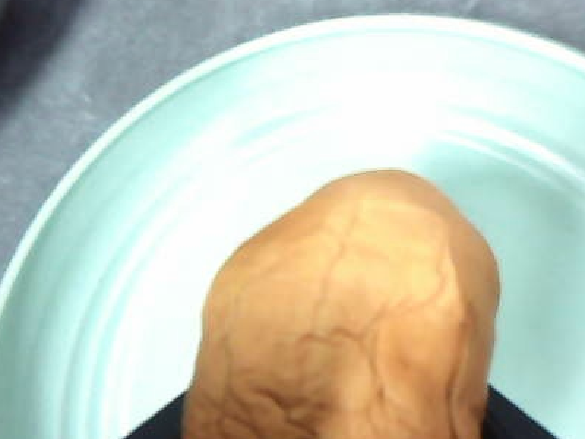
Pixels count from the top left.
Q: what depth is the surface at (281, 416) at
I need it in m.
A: It's about 0.085 meters away.
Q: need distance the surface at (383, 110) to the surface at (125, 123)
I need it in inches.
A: roughly 2.7 inches
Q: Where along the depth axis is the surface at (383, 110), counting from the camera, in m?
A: 0.177 meters.
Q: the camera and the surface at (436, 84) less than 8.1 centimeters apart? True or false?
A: false
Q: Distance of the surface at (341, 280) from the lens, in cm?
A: That's 9.1 centimeters.
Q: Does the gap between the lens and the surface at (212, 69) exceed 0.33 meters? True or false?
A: false
